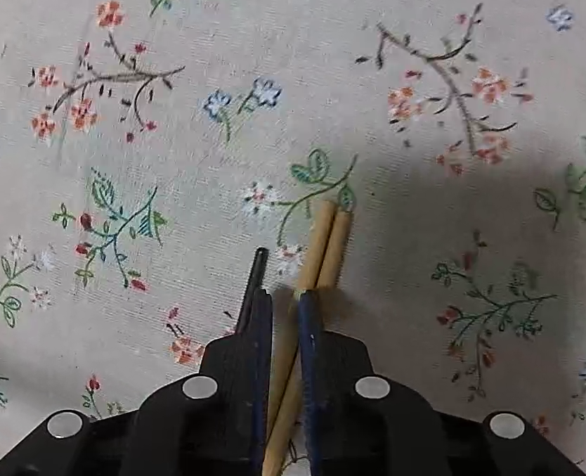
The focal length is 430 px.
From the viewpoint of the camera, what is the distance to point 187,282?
0.444 feet

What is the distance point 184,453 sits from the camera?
65 mm

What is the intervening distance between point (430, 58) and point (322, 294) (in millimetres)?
80

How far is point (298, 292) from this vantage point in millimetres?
132

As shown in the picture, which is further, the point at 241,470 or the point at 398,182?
the point at 398,182

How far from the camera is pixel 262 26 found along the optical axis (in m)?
0.12

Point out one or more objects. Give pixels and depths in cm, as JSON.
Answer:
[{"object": "floral tablecloth", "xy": [217, 55], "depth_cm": 12.4}, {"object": "thin black stick", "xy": [259, 263], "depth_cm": 13.2}]

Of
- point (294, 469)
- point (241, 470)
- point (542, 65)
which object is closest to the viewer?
point (241, 470)

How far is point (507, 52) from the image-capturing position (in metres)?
0.12

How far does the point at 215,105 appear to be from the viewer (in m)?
0.13

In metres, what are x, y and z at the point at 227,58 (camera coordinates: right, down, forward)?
(-0.020, -0.055, 0.124)

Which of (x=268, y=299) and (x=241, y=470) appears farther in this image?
(x=268, y=299)

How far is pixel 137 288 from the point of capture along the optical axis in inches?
5.39

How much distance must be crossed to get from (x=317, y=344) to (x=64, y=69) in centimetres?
12.2

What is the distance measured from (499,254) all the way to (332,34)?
8.6cm

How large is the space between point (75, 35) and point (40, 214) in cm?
6.5

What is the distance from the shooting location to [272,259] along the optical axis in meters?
0.13

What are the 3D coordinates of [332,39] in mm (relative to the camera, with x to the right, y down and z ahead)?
(12, -60, 121)
